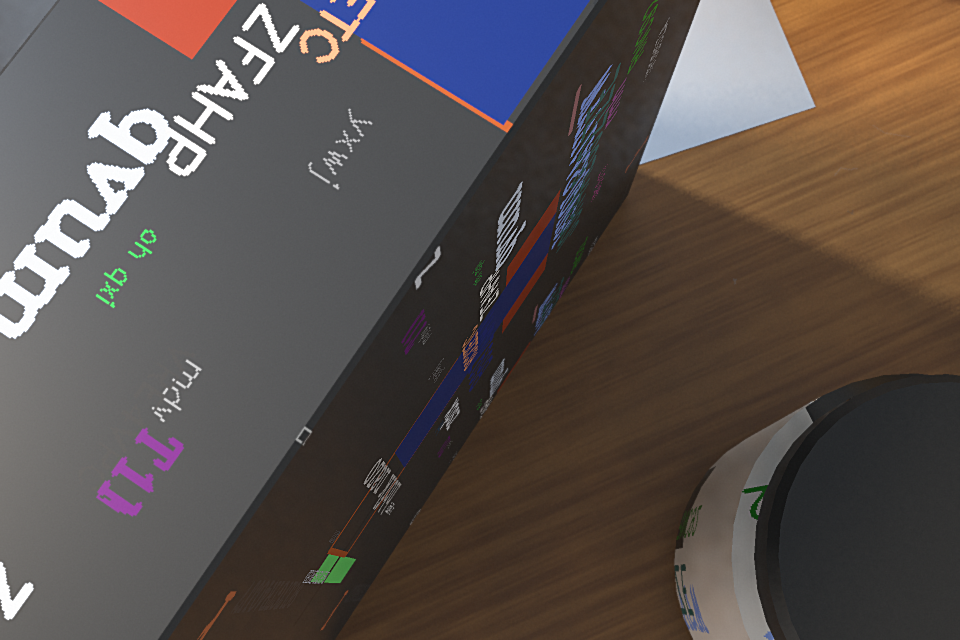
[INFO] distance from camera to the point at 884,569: 9.4 in
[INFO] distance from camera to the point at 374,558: 12.0 in
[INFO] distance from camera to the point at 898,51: 14.8 in
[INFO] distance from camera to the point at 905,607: 9.4 in
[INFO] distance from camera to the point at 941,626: 9.3 in
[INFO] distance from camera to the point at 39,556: 5.4 in
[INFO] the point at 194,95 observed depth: 5.9 in
